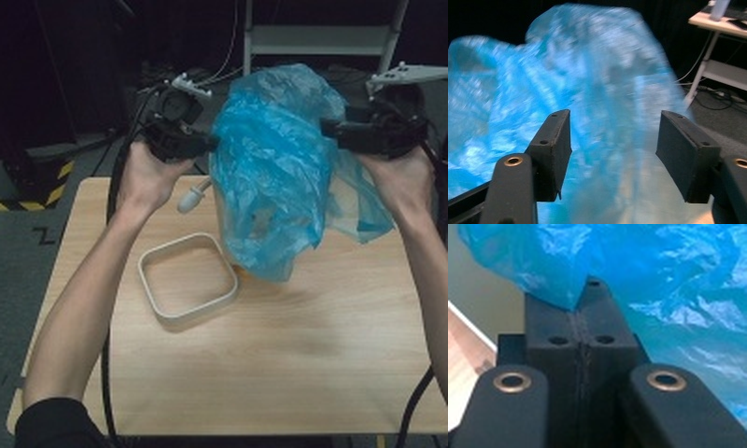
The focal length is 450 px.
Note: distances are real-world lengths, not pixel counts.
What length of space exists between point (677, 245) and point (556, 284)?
53mm

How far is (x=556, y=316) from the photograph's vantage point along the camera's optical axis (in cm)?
9.3

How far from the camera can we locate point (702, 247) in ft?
0.453

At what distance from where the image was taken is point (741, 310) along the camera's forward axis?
0.137 m

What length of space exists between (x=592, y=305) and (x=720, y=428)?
0.040m

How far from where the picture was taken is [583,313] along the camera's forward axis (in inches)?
3.71

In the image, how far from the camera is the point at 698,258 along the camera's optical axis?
0.449 ft

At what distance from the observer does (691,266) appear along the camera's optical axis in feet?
0.447

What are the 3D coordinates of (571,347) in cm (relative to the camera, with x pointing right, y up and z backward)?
(-0.5, -0.2, -8.2)

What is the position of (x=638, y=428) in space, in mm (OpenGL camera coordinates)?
(6, -14, -72)

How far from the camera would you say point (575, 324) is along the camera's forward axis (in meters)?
0.090

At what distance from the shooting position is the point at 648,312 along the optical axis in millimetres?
136

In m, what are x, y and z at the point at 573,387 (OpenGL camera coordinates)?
(-0.005, -0.009, -0.084)

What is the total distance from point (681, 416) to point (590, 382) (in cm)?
2.1

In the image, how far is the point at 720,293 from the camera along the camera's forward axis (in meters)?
0.137
